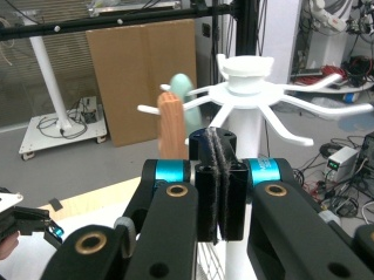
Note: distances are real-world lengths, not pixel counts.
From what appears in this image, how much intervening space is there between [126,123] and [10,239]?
5.257 ft

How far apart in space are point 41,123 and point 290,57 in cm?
230.5

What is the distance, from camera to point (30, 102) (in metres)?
2.379

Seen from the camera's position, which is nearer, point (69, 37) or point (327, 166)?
point (327, 166)

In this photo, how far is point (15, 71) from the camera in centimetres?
222.2

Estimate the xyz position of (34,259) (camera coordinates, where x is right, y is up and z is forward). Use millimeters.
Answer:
(-318, -250, 525)

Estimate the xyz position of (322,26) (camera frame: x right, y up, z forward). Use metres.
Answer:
(1.266, 1.068, 2.390)

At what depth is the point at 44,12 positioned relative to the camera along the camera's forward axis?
1943mm

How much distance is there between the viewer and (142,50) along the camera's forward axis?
5.696ft

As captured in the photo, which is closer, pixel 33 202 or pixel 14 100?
pixel 33 202

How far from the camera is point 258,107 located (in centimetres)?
12.9

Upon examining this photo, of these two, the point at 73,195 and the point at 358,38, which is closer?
the point at 73,195

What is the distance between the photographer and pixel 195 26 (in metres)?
2.217

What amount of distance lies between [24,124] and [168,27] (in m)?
1.746

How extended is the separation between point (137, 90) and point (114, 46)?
346mm

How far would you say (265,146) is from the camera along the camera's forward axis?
1967 mm

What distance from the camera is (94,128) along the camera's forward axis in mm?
2158
